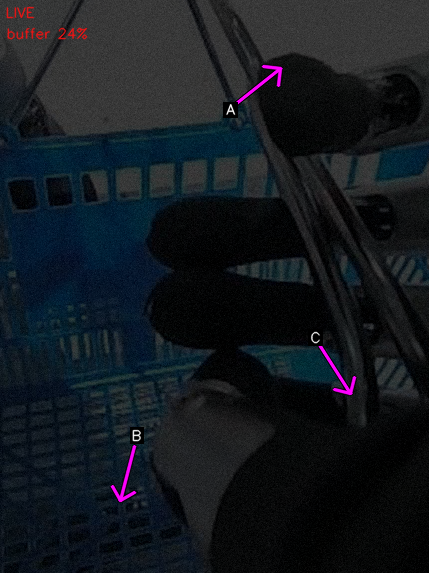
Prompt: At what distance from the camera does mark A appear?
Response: Roughly 10 centimeters from the viewpoint.

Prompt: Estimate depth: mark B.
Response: Close to 44 centimeters.

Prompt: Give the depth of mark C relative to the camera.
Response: Maybe 11 centimeters.

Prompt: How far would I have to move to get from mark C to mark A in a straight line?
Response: 6 centimeters

